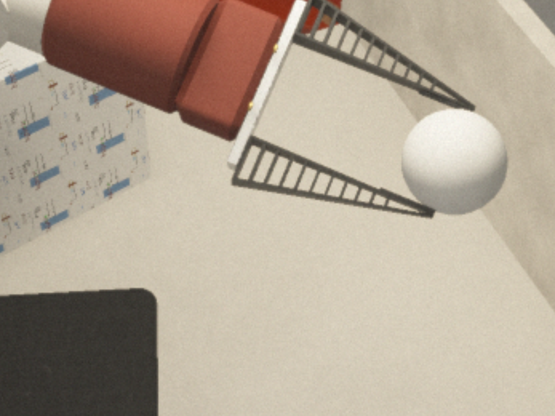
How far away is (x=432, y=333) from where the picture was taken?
3.032 feet

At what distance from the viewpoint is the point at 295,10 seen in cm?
56.3

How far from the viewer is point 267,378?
2.933ft

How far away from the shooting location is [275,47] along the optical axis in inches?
21.87

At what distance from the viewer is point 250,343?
91.3 centimetres

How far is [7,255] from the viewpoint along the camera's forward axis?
3.142ft
